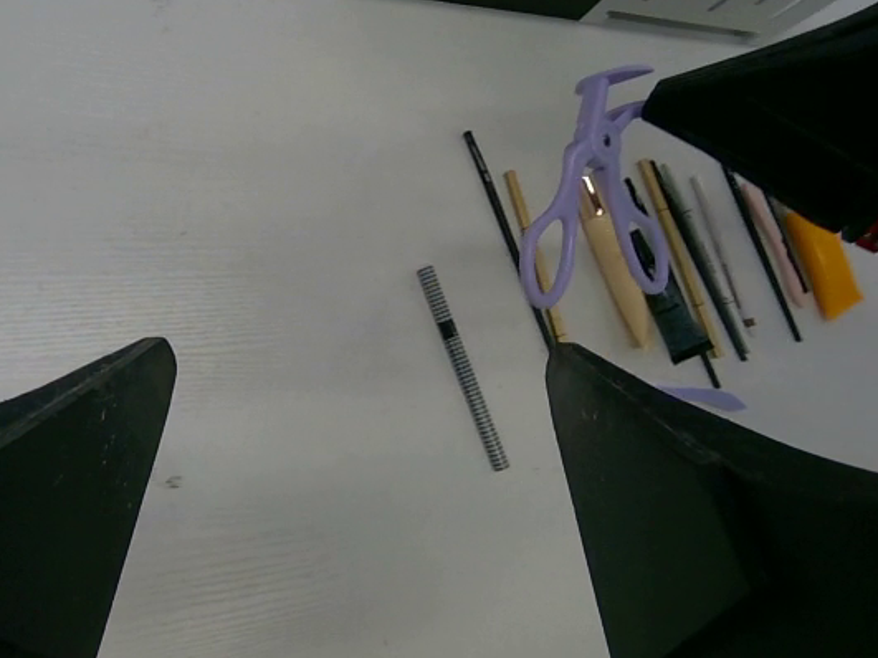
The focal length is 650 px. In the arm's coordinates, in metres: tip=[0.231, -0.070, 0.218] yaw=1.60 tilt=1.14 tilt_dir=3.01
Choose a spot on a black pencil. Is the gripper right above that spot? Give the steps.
Black pencil: at (468, 138)
Going straight down, the gripper lands at: (241, 396)
Error right in the picture ≈ 0.137 m
Error up in the picture ≈ 0.169 m
Picture right, in the arm's axes = (cos(yaw), sin(yaw)) = (cos(1.60), sin(1.60)) = (-0.029, 1.000)
Picture up, in the arm's axes = (-sin(yaw), cos(yaw)) = (-1.000, -0.029)
Move = error right × picture right + error up × picture up = 0.137 × (-0.029, 1.000) + 0.169 × (-1.000, -0.029) = (-0.173, 0.132) m
Target = tip + move = (0.231, -0.070) + (-0.173, 0.132) = (0.058, 0.062) m
Distance to move = √((-0.173)² + 0.132²) = 0.218 m
Lined up (within 0.02 m)? 0.218 ≥ 0.02, so no
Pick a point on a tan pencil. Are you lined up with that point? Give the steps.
Tan pencil: at (520, 207)
Going straight down, the gripper lands at: (241, 396)
Error right in the picture ≈ 0.173 m
Error up in the picture ≈ 0.125 m
Picture right, in the arm's axes = (cos(yaw), sin(yaw)) = (cos(1.60), sin(1.60)) = (-0.029, 1.000)
Picture up, in the arm's axes = (-sin(yaw), cos(yaw)) = (-1.000, -0.029)
Move = error right × picture right + error up × picture up = 0.173 × (-0.029, 1.000) + 0.125 × (-1.000, -0.029) = (-0.130, 0.169) m
Target = tip + move = (0.231, -0.070) + (-0.130, 0.169) = (0.101, 0.099) m
Distance to move = √((-0.130)² + 0.169²) = 0.213 m
Lined up (within 0.02 m)? 0.213 ≥ 0.02, so no
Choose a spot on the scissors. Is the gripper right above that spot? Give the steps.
Scissors: at (594, 149)
Going straight down, the gripper lands at: (241, 396)
Error right in the picture ≈ 0.105 m
Error up in the picture ≈ 0.085 m
Picture right, in the arm's axes = (cos(yaw), sin(yaw)) = (cos(1.60), sin(1.60)) = (-0.029, 1.000)
Picture up, in the arm's axes = (-sin(yaw), cos(yaw)) = (-1.000, -0.029)
Move = error right × picture right + error up × picture up = 0.105 × (-0.029, 1.000) + 0.085 × (-1.000, -0.029) = (-0.088, 0.103) m
Target = tip + move = (0.231, -0.070) + (-0.088, 0.103) = (0.143, 0.033) m
Distance to move = √((-0.088)² + 0.103²) = 0.135 m
Lined up (within 0.02 m)? 0.135 ≥ 0.02, so no
